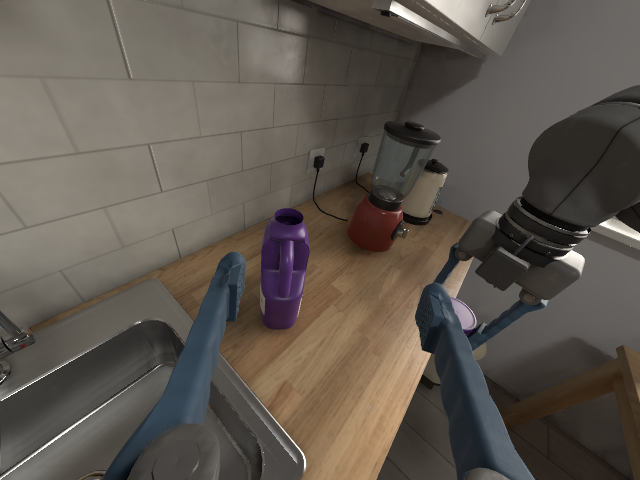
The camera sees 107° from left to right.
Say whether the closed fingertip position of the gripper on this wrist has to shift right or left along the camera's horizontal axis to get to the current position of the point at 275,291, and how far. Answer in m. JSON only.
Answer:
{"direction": "left", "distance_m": 0.094}

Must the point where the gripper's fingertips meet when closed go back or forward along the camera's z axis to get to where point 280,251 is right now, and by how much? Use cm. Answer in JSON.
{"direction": "forward", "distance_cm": 24.2}

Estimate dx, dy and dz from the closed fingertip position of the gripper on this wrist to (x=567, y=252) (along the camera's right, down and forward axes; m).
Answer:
(0.224, -0.022, 0.050)

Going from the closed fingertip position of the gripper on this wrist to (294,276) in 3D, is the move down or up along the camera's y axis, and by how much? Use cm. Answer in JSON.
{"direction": "down", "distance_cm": 4.0}

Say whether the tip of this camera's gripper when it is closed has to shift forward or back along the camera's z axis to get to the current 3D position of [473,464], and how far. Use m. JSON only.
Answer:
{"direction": "back", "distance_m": 0.103}

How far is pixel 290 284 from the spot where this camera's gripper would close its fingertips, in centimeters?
28.0

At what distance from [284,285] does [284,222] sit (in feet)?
0.533

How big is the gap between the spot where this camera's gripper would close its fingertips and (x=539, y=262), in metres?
0.207

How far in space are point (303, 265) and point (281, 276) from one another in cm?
7.5

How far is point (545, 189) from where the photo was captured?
0.207 meters

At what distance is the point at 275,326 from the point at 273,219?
0.236 meters

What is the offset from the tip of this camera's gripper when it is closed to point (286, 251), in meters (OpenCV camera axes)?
(-0.066, -0.014, 0.233)

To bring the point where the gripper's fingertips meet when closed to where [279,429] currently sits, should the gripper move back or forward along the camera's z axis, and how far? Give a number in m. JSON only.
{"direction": "forward", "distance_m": 0.220}

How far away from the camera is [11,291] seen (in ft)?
1.301

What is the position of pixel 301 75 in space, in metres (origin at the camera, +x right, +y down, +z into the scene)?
(-0.048, -0.428, 0.618)

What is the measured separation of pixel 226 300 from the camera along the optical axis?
13.1cm

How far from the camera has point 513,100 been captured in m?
0.911

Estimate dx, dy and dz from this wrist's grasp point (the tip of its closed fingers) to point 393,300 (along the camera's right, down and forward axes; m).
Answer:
(0.192, 0.131, 0.474)

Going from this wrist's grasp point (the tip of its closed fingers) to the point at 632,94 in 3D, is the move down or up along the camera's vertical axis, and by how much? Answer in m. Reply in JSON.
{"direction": "up", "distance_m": 0.138}

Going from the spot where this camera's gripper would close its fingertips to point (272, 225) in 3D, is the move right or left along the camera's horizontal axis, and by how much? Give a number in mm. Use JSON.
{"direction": "left", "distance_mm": 94}
